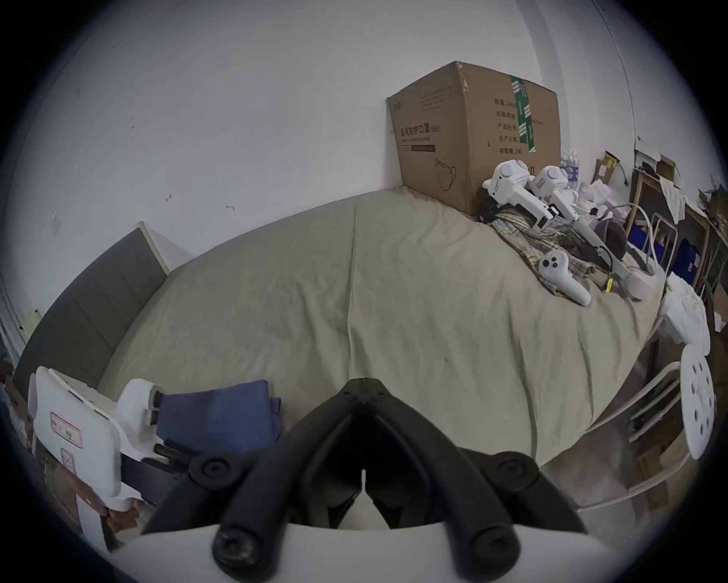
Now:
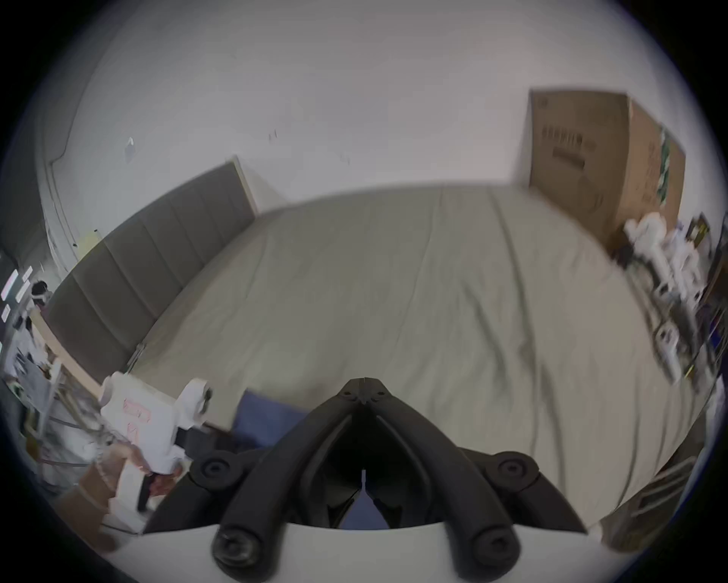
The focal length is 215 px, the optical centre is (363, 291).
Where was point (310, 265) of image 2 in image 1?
[196, 306]
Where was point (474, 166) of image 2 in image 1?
[344, 182]
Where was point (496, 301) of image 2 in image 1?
[323, 295]
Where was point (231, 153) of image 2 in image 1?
[138, 220]
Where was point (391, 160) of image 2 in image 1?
[268, 198]
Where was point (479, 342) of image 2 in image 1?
[299, 332]
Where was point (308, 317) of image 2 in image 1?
[189, 345]
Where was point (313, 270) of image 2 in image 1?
[197, 310]
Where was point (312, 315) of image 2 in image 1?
[192, 343]
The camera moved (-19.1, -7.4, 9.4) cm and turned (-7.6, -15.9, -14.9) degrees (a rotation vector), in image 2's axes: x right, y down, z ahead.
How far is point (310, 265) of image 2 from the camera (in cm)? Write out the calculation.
Match in image 1: (196, 306)
Lens distortion: too large to triangulate
Depth ≈ 53.5 cm
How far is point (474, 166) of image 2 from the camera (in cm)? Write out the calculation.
Match in image 1: (344, 182)
Lens distortion: too large to triangulate
Depth ≈ 82.0 cm
